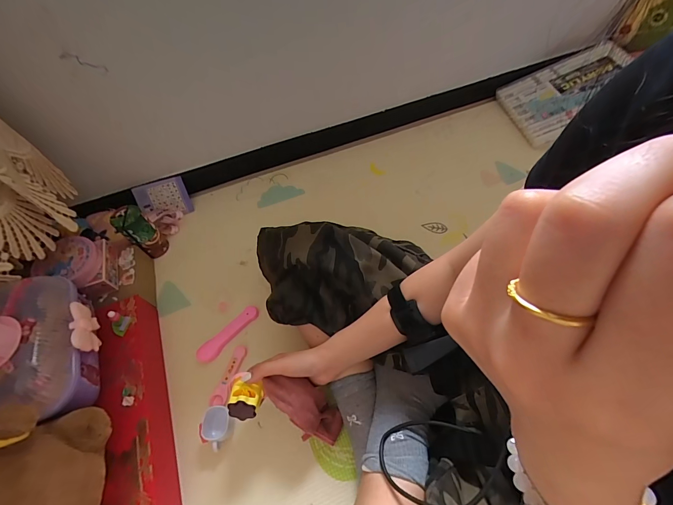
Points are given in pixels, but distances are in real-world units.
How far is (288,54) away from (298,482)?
2.116ft

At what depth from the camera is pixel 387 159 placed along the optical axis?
0.800 metres

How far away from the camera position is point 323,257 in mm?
469

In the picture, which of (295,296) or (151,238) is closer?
(295,296)

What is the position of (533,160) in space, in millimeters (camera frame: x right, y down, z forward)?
(452, -212, 741)

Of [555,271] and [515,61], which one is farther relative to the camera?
[515,61]

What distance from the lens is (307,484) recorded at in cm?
47.0

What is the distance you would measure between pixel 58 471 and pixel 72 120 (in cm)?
65.4

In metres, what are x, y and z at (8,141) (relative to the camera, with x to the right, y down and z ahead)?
(-0.475, -0.161, 0.467)

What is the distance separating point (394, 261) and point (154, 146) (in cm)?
72.7

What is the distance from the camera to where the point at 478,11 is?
528 millimetres

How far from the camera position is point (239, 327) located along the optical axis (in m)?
0.586

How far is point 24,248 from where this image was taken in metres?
0.479

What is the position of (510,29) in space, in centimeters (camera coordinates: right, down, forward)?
(34.4, -44.0, 63.6)

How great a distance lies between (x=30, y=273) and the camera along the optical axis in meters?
0.527

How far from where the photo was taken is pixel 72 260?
1.806 ft

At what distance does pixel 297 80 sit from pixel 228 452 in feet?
2.146

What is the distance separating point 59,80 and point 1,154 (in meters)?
0.222

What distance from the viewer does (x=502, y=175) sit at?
29.12 inches

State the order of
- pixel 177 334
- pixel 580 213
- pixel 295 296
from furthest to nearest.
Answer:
pixel 177 334
pixel 295 296
pixel 580 213

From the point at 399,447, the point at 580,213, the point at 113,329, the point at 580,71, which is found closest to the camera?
the point at 580,213

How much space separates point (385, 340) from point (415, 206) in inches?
16.50

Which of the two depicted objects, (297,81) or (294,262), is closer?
(294,262)
